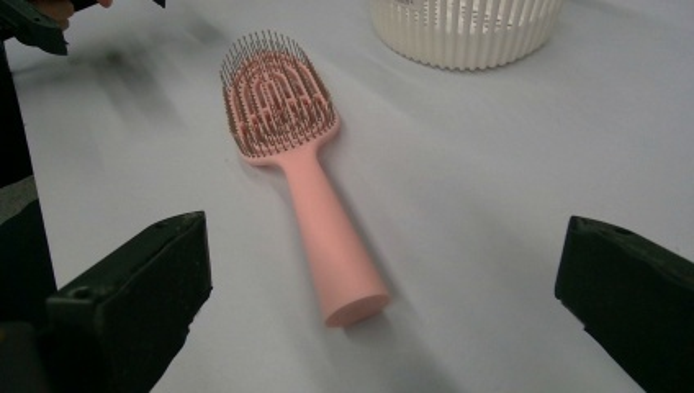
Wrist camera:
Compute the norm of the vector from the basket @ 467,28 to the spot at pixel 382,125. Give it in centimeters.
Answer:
8.2 cm
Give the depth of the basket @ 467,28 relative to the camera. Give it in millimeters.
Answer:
230 mm
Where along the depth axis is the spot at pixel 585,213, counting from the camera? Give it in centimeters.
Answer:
17.9 cm
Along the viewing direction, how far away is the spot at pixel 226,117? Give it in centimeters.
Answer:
27.4 cm
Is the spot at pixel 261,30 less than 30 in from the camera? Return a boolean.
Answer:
true
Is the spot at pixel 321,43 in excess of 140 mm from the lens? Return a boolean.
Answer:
true
